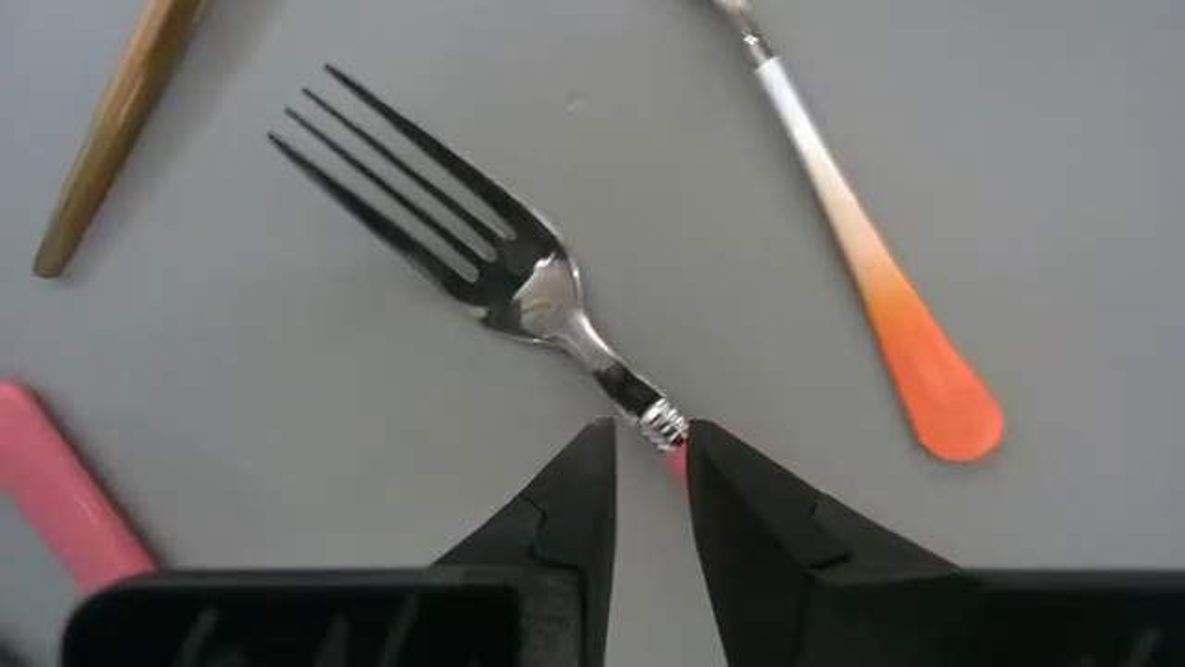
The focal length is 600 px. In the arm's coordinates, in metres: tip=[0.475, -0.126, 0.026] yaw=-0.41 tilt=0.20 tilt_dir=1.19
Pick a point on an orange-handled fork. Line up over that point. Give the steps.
Orange-handled fork: at (952, 408)
Going straight down, the gripper lands at: (644, 409)
Error right in the picture: about 0.068 m
Error up in the picture: about 0.000 m
Picture right, in the arm's axes = (cos(yaw), sin(yaw)) = (cos(-0.41), sin(-0.41)) = (0.917, -0.399)
Picture up, in the arm's axes = (-sin(yaw), cos(yaw)) = (0.399, 0.917)
Move = error right * picture right + error up * picture up = 0.068 * (0.917, -0.399) + 0.000 * (0.399, 0.917) = (0.062, -0.027) m
Goal = tip + move = (0.475, -0.126) + (0.062, -0.027) = (0.537, -0.153) m
Distance to move = sqrt(0.062^2 + (-0.027)^2) = 0.068 m
Lined up before the move (within 0.02 m)? 0.068 >= 0.02, so no
